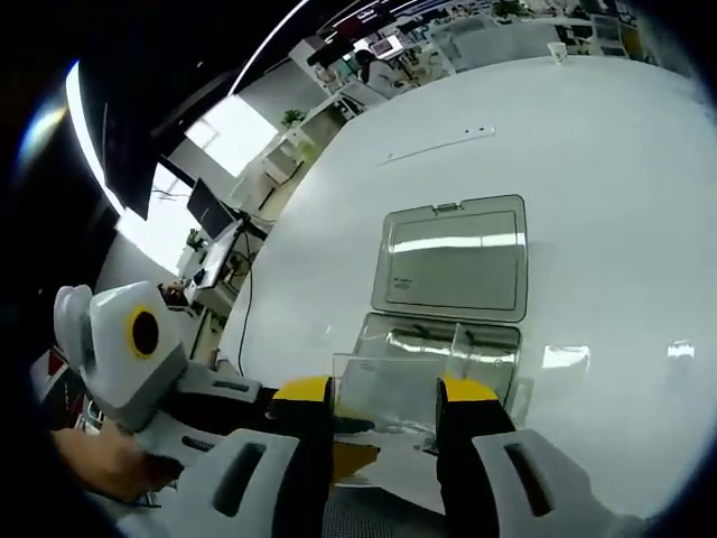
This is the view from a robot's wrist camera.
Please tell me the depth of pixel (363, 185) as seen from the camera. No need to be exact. About 53 centimetres
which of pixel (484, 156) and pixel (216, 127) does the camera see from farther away Pixel (216, 127)
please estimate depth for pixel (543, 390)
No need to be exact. About 15 centimetres
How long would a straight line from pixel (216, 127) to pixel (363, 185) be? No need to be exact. About 483 centimetres
